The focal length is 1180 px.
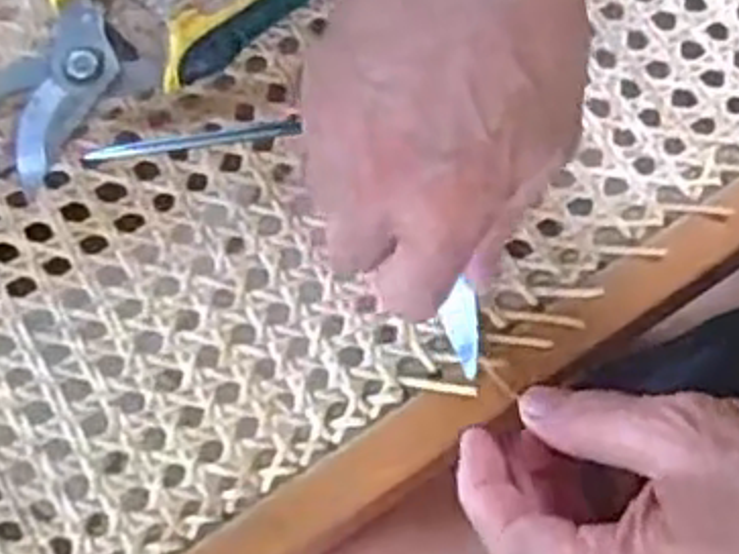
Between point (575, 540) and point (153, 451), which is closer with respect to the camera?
point (575, 540)

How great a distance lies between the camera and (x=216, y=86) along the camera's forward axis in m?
0.477

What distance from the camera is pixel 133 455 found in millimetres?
446

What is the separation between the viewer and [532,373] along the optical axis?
441 millimetres

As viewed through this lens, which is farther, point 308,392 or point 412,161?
point 308,392

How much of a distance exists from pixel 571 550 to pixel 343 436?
0.343 ft

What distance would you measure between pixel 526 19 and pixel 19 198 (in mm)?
227

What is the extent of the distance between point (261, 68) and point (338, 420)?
0.479 ft

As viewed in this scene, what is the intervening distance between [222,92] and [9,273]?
0.351 ft

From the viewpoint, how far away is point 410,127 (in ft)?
1.181

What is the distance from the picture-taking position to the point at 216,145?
46.9 centimetres

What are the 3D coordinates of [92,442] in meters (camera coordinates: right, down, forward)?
(-0.100, 0.059, 0.448)

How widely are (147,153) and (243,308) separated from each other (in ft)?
0.240

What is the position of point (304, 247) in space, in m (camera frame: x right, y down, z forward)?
(-0.025, -0.012, 0.462)

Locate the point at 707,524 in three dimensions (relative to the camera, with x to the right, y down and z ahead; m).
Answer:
(0.102, 0.074, 0.358)

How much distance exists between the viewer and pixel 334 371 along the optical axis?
0.450 meters

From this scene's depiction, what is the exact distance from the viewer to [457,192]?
1.189ft

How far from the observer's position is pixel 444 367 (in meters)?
0.447

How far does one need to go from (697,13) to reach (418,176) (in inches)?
7.24

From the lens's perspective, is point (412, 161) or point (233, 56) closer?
point (412, 161)

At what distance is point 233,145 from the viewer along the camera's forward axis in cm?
47.2
